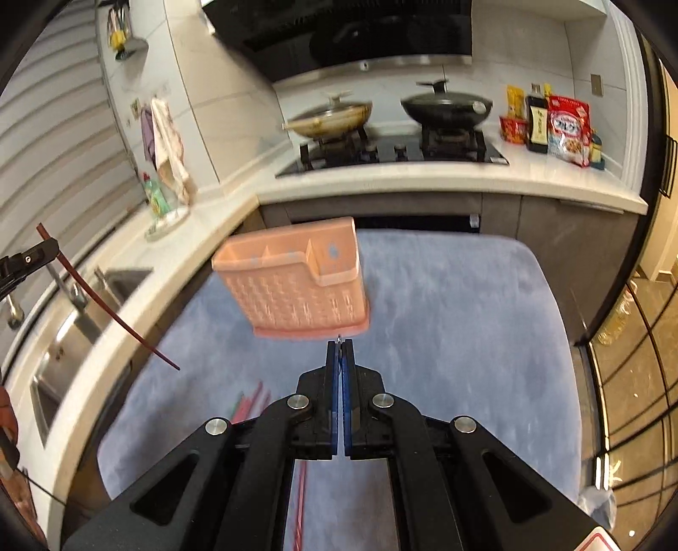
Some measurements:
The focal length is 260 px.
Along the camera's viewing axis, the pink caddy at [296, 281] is 31 cm out.
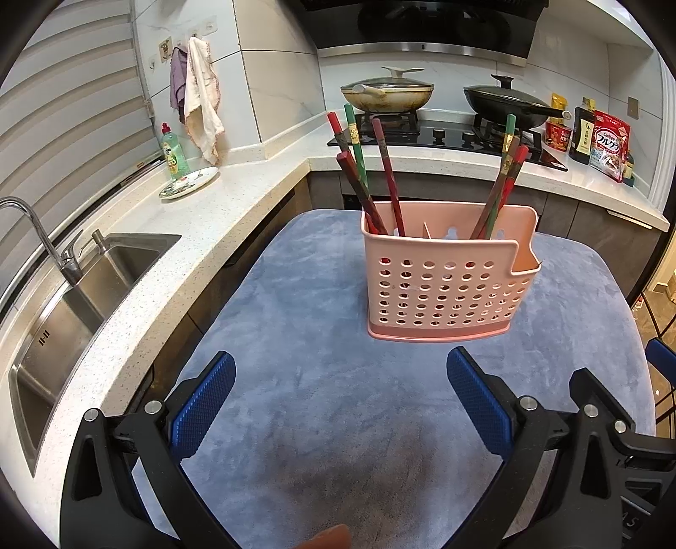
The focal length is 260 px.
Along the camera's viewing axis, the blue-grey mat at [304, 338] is 31 cm out.
